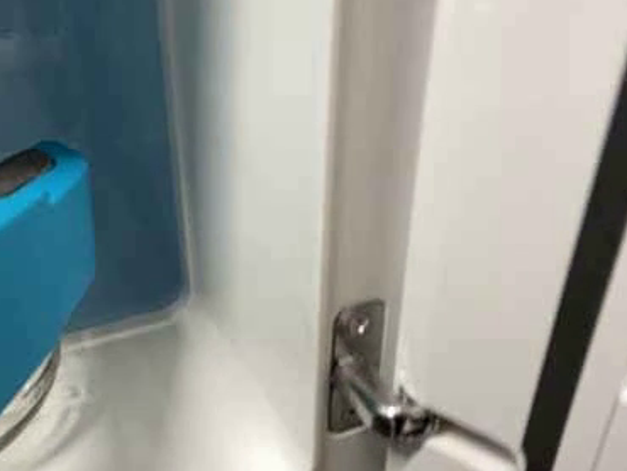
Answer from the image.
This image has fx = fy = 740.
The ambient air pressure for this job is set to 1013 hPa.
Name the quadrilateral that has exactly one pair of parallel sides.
A quadrilateral with exactly one pair of parallel sides is called a trapezoid, or a trapezium in British English.
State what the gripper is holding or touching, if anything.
No gripper can be clearly made out in the photo, so nothing can be seen being held or touched by one.
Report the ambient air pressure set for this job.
The ambient air pressure is set to 1013 hPa.
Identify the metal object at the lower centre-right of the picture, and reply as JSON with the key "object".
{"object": "metal hinge"}
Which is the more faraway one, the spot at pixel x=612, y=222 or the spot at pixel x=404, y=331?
the spot at pixel x=404, y=331
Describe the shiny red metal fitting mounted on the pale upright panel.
The metal fitting on the pale upright panel is silver, not red.
